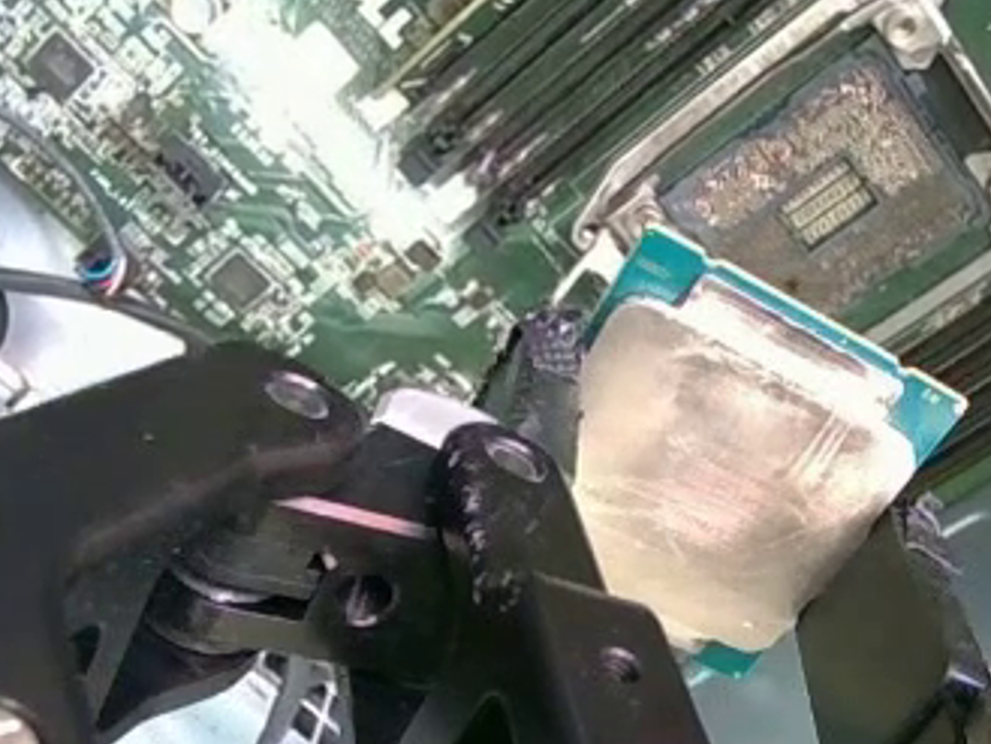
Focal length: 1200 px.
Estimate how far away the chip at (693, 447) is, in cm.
14.7
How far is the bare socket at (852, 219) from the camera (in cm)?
28.0
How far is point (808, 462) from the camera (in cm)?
14.3
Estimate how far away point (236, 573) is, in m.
0.105
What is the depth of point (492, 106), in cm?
26.1
